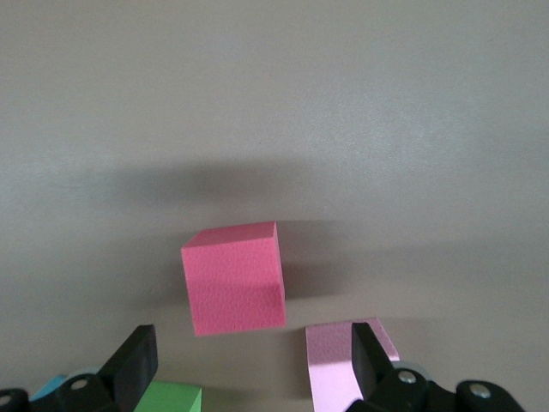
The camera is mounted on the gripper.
Which is the closer of the two, pixel column 1, row 173 or pixel column 220, row 244? Answer in a sentence. I'd say pixel column 220, row 244.
distance from camera to the red block? Tell me briefly. Answer "unknown" if you can't see it. Roughly 8.3 inches from the viewpoint.
